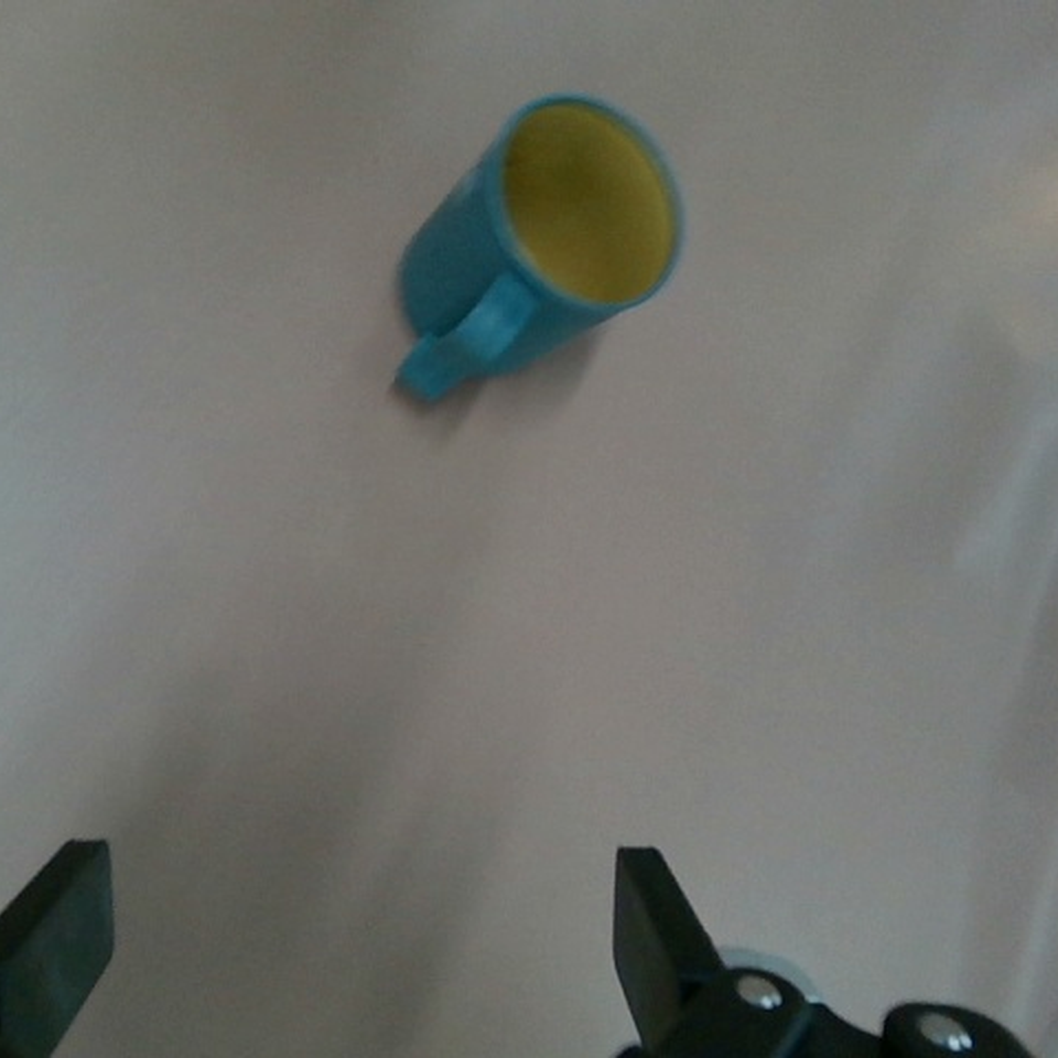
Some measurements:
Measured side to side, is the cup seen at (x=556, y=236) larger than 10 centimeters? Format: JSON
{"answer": false}
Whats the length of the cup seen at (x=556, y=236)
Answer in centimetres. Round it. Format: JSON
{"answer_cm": 11}
